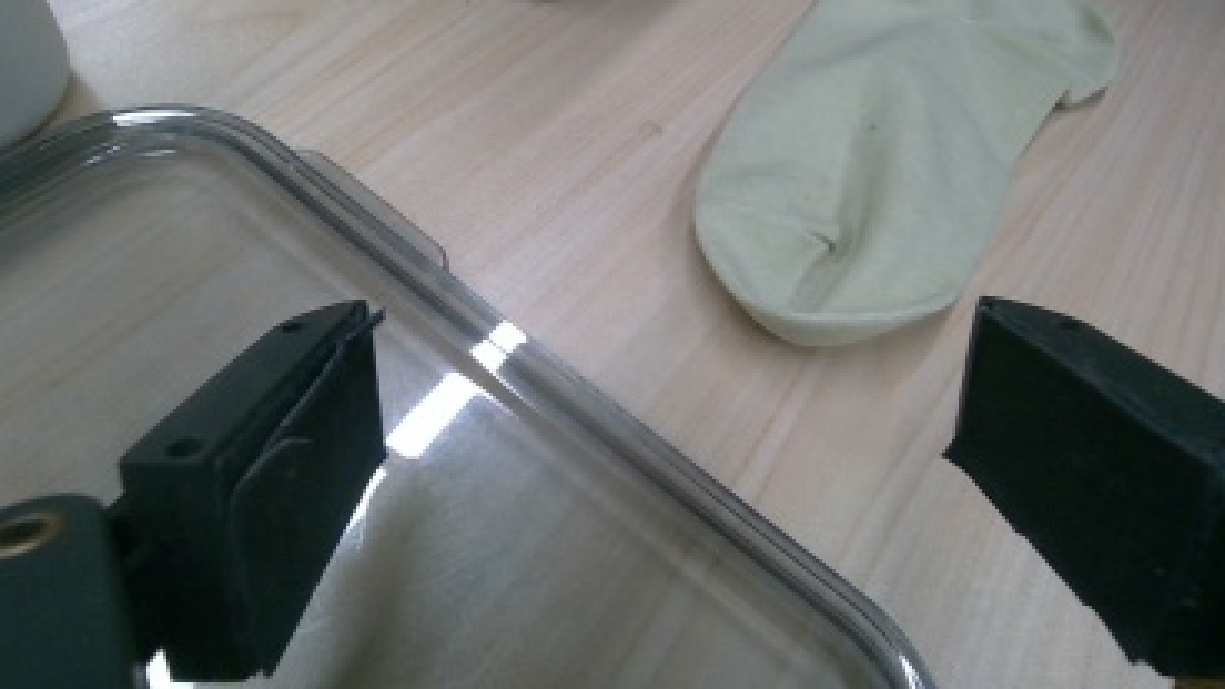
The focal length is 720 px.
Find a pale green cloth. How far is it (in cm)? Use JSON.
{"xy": [950, 41], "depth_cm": 22.6}
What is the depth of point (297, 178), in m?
0.153
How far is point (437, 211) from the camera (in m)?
0.158
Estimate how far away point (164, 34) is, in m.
0.169
